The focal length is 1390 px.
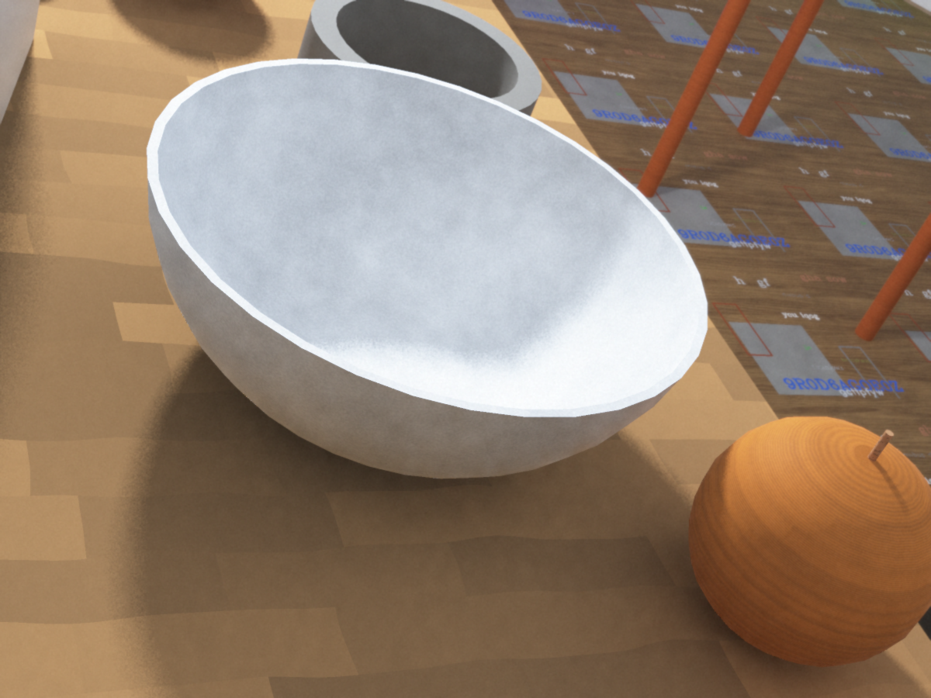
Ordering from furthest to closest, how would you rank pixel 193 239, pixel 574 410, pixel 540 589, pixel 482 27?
pixel 482 27 → pixel 193 239 → pixel 540 589 → pixel 574 410

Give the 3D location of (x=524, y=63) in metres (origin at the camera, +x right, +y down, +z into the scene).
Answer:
(0.024, -0.117, 0.568)

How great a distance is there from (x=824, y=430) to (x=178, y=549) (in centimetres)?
18.5

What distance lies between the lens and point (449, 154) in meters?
0.498

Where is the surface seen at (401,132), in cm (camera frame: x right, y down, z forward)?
(-2.3, -7.7, 49.4)

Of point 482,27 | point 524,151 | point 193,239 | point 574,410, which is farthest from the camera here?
point 482,27

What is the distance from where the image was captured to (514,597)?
402mm

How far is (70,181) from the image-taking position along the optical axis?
0.485 meters

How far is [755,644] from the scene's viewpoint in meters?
0.403

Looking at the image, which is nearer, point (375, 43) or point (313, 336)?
point (313, 336)

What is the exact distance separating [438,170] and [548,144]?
0.134 ft

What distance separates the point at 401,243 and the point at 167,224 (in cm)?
13.8

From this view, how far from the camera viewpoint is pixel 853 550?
376mm

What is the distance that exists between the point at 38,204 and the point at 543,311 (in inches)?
6.93

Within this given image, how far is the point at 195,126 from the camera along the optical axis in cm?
43.6

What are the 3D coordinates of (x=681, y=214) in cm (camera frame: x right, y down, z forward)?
(31.9, -19.9, 205.1)

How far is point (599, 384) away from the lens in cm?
45.2

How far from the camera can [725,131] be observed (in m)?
2.334

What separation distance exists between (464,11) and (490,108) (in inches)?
4.48

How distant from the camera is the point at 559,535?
1.407 ft

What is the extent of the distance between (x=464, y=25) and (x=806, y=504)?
285mm

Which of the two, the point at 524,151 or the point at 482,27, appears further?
the point at 482,27

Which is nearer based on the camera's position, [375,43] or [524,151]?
[524,151]
